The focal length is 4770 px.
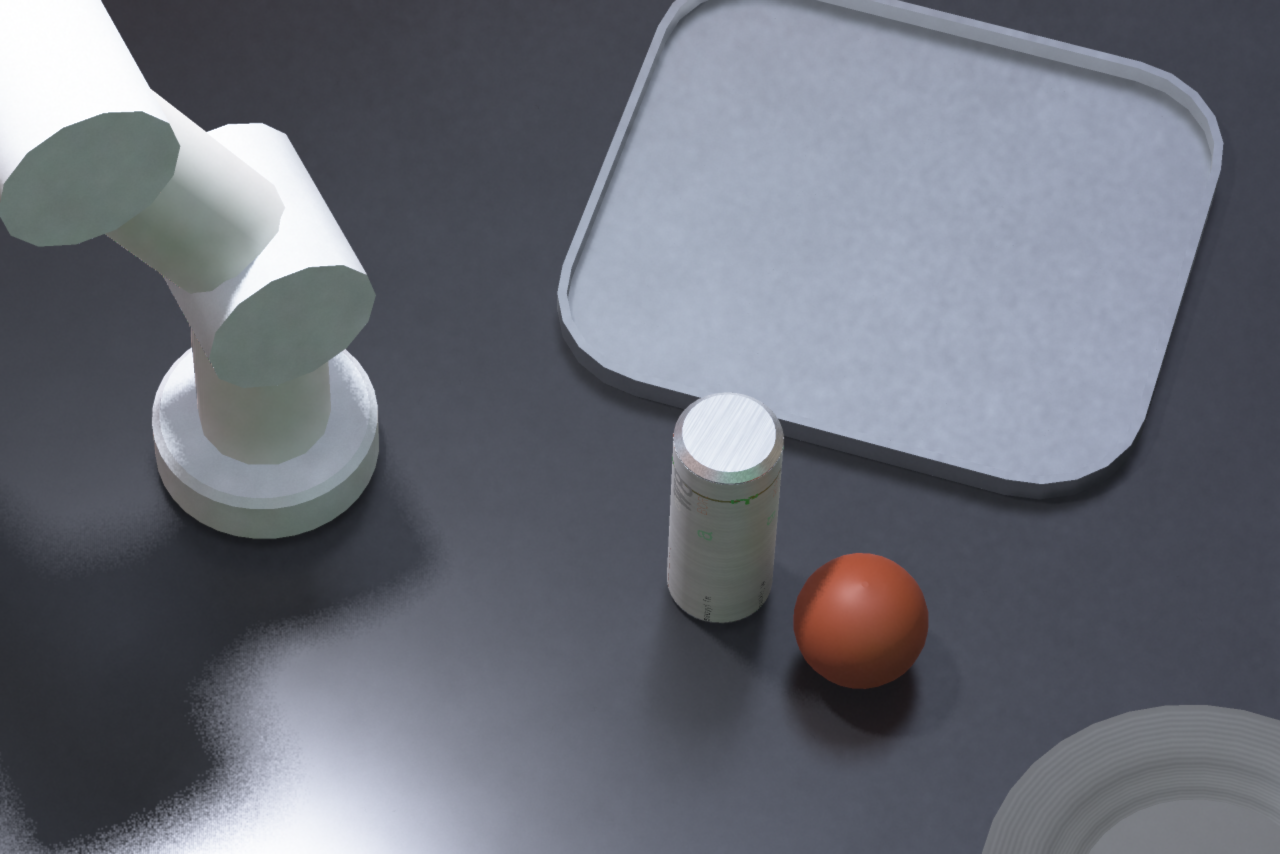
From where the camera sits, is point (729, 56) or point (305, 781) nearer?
point (305, 781)

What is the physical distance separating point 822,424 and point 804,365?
4.7 centimetres

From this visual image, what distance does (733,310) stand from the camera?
2.493 metres

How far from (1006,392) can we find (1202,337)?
0.111m

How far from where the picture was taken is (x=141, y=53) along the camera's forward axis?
2.585 meters

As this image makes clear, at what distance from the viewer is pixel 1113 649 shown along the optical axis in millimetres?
2384

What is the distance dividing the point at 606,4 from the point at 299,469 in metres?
0.367

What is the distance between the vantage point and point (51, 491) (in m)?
2.423

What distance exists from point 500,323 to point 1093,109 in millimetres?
349

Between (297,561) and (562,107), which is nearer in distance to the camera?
(297,561)

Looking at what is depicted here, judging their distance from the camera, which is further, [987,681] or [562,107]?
[562,107]

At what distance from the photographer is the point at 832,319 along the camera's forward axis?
2491 mm

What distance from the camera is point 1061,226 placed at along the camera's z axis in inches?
99.53

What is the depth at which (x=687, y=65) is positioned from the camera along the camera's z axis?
2.584 m

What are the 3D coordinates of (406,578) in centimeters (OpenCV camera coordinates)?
(-11.7, 7.6, 239.8)

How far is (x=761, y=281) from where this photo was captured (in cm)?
250.3

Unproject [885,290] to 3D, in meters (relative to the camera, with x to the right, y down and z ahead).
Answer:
(0.129, -0.072, 2.502)
